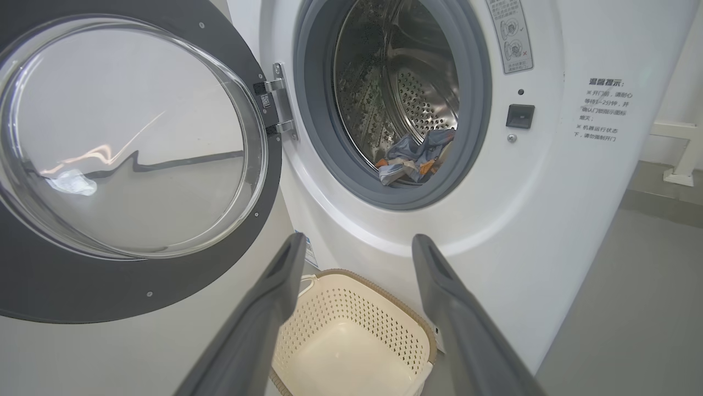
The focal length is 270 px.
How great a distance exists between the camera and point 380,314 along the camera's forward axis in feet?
1.801

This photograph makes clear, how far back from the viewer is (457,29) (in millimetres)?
264

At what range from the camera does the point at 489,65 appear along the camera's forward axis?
0.857 feet

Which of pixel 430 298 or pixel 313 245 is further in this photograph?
pixel 313 245

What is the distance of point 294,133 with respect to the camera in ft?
1.822

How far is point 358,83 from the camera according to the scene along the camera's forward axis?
0.724 metres

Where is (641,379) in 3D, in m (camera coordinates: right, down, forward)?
(0.531, 0.291, 0.449)

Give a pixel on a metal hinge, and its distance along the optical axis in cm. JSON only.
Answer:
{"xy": [280, 101], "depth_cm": 51.4}

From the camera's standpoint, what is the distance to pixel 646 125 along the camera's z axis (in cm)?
18.9

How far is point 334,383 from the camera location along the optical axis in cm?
53.0

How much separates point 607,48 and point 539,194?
129 millimetres

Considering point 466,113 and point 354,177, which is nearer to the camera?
point 466,113

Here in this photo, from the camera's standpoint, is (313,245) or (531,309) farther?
(313,245)

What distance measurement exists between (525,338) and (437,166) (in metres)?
0.314

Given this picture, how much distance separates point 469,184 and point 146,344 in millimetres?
789

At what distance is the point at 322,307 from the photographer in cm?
61.6

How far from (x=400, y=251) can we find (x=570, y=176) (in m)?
0.278

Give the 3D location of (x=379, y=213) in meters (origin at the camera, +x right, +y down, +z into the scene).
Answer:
(0.056, -0.010, 0.487)
